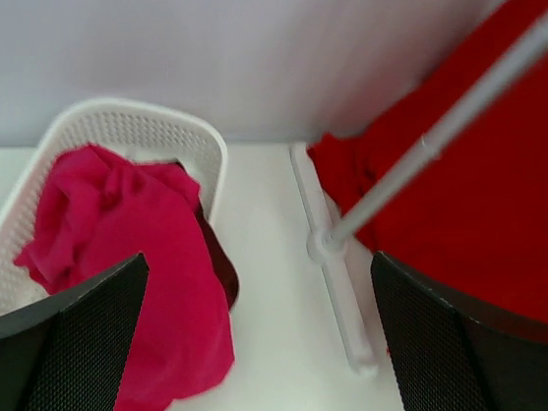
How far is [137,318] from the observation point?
14.0 cm

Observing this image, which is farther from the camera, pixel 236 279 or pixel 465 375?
pixel 236 279

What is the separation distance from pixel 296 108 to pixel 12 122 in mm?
427

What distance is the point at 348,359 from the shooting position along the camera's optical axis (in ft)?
1.68

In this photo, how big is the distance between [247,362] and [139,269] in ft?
1.26

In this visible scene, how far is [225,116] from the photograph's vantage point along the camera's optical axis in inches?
24.37

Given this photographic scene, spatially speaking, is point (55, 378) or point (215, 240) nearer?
point (55, 378)

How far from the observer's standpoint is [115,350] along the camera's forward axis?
11.8 centimetres

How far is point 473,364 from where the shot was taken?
0.08 m

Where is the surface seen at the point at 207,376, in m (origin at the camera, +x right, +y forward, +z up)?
(-0.074, 0.415, -0.188)

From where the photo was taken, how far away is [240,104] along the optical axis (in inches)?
23.79

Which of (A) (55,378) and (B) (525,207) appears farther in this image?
(B) (525,207)

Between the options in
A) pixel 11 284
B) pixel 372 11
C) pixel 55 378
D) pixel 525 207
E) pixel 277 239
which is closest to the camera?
pixel 55 378

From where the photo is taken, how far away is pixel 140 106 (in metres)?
0.55

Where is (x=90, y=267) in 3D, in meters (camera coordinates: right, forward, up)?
(-0.194, 0.395, -0.066)

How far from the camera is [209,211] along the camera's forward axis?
1.732 feet

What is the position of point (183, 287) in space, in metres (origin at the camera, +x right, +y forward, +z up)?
(-0.095, 0.398, -0.086)

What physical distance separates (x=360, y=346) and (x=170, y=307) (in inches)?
10.37

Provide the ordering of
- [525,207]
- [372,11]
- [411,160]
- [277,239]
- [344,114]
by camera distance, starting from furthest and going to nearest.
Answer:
1. [344,114]
2. [277,239]
3. [372,11]
4. [411,160]
5. [525,207]

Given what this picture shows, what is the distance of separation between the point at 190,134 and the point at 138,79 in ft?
0.34

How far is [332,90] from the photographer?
2.032 ft

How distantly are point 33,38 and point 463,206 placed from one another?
53.0 centimetres

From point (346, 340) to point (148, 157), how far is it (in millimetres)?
399
